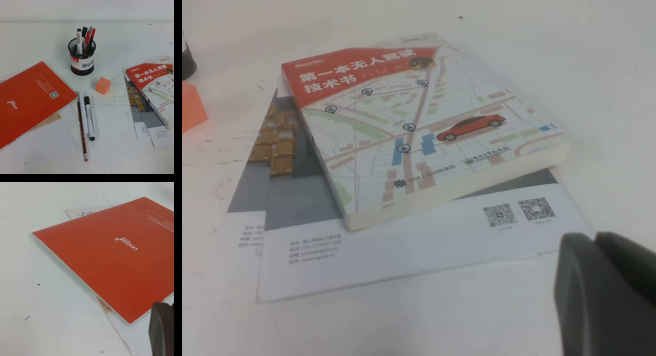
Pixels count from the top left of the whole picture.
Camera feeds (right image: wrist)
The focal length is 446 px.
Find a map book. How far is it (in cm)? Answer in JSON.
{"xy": [419, 126], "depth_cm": 36.5}
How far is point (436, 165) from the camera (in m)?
0.326
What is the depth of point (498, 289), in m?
0.263
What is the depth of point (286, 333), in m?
0.250
